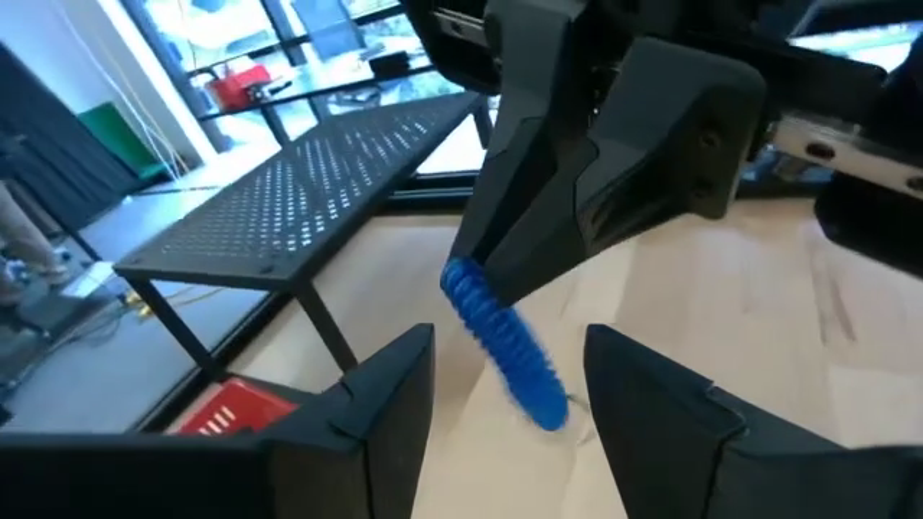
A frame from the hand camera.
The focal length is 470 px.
The horizontal direction the blue coil must move in the image to reach the red basket at (x=245, y=408) is left.
Pushing the red basket at (x=245, y=408) to the blue coil moves it, in depth from the camera, closer
Gripper direction (vertical, image) to get closer to the red basket at (x=245, y=408): down.
Looking at the image, the red basket at (x=245, y=408) is positioned relative to the blue coil in this vertical direction: down.
